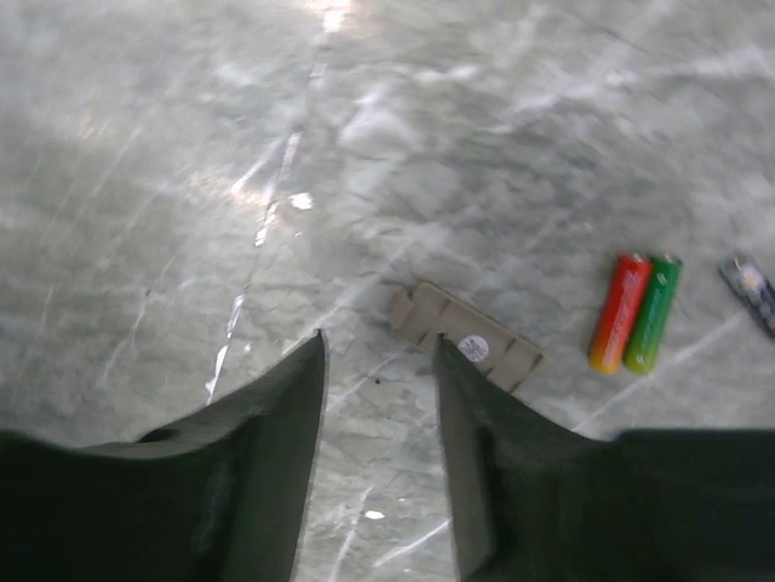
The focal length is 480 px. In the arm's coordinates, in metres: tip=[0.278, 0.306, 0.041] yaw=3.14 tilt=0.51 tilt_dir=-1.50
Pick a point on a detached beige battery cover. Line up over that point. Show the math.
Detached beige battery cover: at (424, 312)
Going straight down, the gripper lands at: (385, 311)
Gap right in the image ≈ 0.014 m
Gap up in the image ≈ 0.000 m
Image right, in the arm's axes = (cos(yaw), sin(yaw)) = (cos(3.14), sin(3.14)) = (-1.000, 0.002)
Image up, in the arm's axes = (-sin(yaw), cos(yaw)) = (-0.002, -1.000)
Move = gap right × image right + gap up × image up = 0.014 × (-1.000, 0.002) + 0.000 × (-0.002, -1.000) = (-0.014, 0.000) m
Goal = tip + move = (0.278, 0.306) + (-0.014, 0.000) = (0.264, 0.306) m
Distance to move = √((-0.014)² + 0.000²) = 0.014 m
Already lined up (within 0.02 m)? 0.014 < 0.02, so yes
